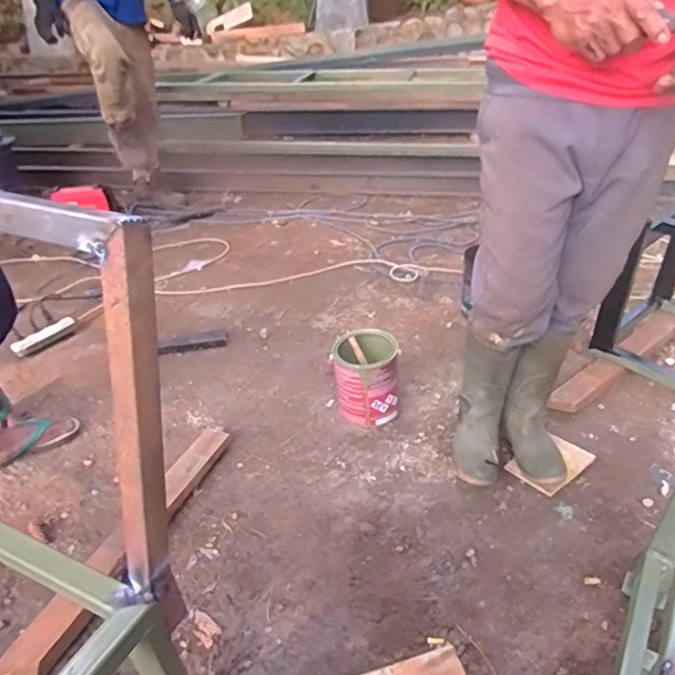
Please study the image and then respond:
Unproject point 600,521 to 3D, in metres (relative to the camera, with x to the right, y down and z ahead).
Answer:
(0.554, 0.387, 1.125)

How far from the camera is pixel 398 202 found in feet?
8.859

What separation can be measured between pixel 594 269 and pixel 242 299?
1.270m

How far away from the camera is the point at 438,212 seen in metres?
2.605

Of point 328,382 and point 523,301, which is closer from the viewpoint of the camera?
point 523,301

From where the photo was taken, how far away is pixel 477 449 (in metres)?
1.211

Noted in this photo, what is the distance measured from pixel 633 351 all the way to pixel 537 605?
863mm

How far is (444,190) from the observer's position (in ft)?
8.911

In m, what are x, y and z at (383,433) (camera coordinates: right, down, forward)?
(0.116, 0.243, 1.395)

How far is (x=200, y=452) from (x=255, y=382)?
312 millimetres

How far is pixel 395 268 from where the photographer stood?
2.084 meters

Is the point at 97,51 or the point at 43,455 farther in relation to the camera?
the point at 97,51

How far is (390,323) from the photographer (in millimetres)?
1804

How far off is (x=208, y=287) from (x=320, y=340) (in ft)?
1.907

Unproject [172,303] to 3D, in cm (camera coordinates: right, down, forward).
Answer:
(-56.5, -11.2, 197.0)

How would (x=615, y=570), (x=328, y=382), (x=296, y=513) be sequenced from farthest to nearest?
(x=328, y=382) > (x=296, y=513) > (x=615, y=570)

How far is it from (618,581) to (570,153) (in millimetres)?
772

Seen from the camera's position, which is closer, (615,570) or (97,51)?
(615,570)

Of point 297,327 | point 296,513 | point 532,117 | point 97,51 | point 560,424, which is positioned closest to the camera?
point 532,117

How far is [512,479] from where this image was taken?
48.65 inches

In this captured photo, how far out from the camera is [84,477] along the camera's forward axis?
131.9 cm

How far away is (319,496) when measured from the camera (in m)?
1.226

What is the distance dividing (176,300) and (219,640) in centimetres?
127.9
